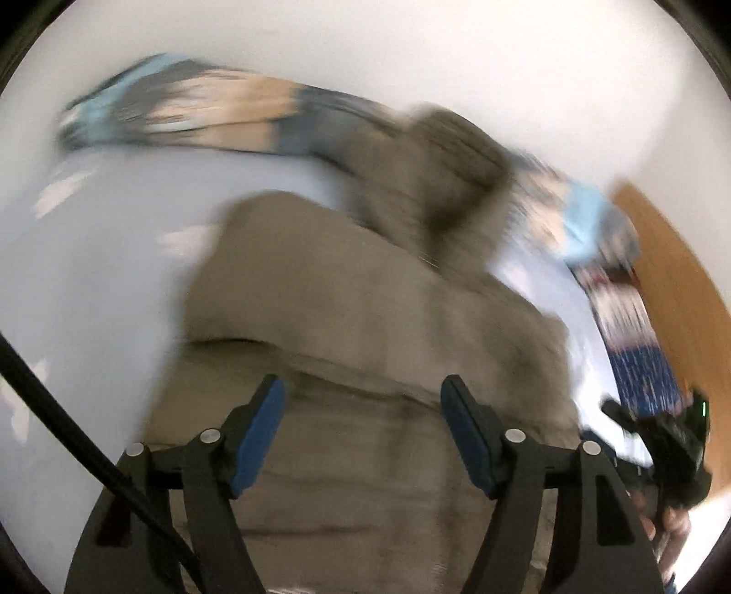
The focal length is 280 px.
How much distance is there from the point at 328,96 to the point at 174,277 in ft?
1.45

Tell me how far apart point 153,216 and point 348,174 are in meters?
0.37

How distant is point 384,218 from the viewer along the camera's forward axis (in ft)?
1.20

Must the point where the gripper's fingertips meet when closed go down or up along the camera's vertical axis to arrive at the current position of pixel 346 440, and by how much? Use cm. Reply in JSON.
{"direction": "down", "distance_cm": 6.5}

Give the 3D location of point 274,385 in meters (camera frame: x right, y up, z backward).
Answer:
(-0.035, -0.031, -0.102)

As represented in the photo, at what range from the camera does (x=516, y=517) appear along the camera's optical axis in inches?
1.57

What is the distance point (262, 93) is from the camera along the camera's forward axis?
43.3cm

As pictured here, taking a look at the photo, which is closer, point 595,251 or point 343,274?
point 343,274

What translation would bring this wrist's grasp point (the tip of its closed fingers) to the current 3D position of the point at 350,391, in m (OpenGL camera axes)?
(-0.011, -0.034, -0.088)

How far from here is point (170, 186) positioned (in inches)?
13.46

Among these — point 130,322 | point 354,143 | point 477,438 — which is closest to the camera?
point 477,438

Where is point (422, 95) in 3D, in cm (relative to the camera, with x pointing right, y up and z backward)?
(19.8, 70.4, -73.1)

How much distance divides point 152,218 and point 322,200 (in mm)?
268

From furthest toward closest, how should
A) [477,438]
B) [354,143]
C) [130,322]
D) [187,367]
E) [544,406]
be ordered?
1. [354,143]
2. [544,406]
3. [130,322]
4. [187,367]
5. [477,438]

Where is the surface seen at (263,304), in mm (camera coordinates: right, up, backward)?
(-77, 1, -207)

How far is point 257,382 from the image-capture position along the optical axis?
0.643 feet

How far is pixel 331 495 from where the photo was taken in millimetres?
163

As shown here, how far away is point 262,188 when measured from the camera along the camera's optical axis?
15.89 inches

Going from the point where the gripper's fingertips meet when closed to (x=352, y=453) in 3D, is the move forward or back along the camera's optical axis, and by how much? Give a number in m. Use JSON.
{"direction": "forward", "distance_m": 0.057}

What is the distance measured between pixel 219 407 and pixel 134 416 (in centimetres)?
9.6

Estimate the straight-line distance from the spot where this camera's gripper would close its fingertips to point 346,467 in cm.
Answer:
9.6

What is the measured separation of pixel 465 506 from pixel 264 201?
13.55 inches

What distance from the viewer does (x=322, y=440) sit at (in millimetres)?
186

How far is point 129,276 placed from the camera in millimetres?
237

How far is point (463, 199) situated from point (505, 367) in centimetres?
30.4

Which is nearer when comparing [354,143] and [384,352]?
[384,352]

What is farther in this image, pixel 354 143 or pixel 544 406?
pixel 354 143
